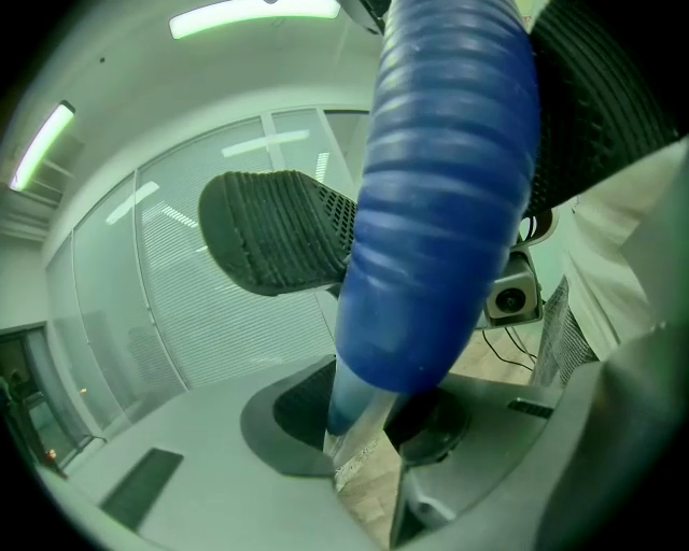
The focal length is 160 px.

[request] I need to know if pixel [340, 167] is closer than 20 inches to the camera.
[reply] No.
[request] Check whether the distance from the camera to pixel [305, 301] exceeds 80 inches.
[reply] No.
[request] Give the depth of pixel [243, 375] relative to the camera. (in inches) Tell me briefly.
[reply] Pixel [243, 375] sits about 35.7 inches away.
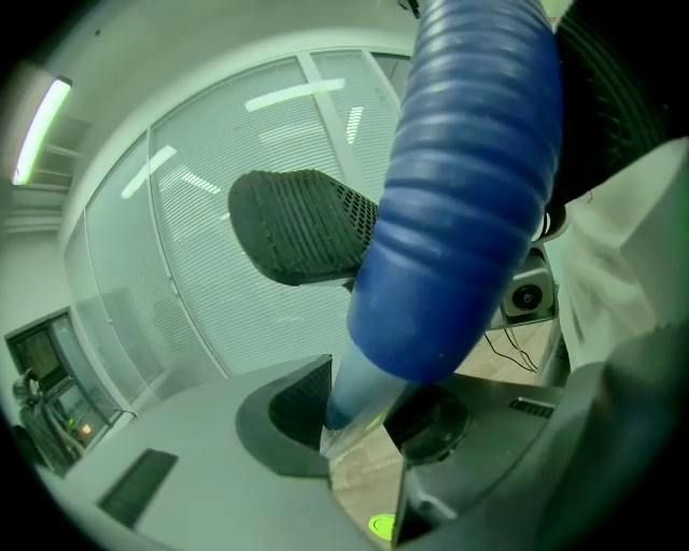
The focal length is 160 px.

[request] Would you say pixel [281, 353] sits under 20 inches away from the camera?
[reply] No.
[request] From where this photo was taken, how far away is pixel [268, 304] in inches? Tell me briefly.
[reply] Estimated at 34.1 inches.
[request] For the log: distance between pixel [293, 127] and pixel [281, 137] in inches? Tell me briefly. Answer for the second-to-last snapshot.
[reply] Straight line: 5.7 inches.
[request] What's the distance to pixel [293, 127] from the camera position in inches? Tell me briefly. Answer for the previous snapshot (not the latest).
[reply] 39.7 inches or so.
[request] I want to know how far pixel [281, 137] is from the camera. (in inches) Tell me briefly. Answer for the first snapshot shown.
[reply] Depth: 38.8 inches.
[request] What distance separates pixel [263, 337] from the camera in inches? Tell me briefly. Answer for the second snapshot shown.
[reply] Maybe 35.4 inches.
